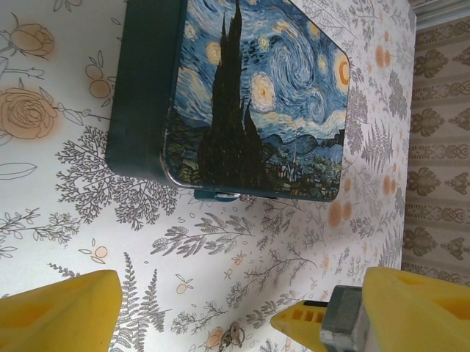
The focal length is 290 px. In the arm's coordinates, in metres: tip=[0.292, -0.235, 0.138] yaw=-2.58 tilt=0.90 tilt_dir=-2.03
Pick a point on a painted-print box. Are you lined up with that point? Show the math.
Painted-print box: at (230, 98)
Spot straight below the gripper: (99, 229)
Error right in the image ≈ 0.041 m
Error up in the image ≈ 0.074 m
Image right, in the arm's axes = (cos(yaw), sin(yaw)) = (cos(-2.58), sin(-2.58)) = (-0.846, -0.533)
Image up, in the arm's axes = (-sin(yaw), cos(yaw)) = (0.533, -0.846)
Move = error right × image right + error up × image up = 0.041 × (-0.846, -0.533) + 0.074 × (0.533, -0.846) = (0.005, -0.084) m
New position = tip + move = (0.292, -0.235) + (0.005, -0.084) = (0.297, -0.319) m
Distance to move = √(0.005² + (-0.084)²) = 0.084 m
Lined up (within 0.02 m)? 0.084 ≥ 0.02, so no
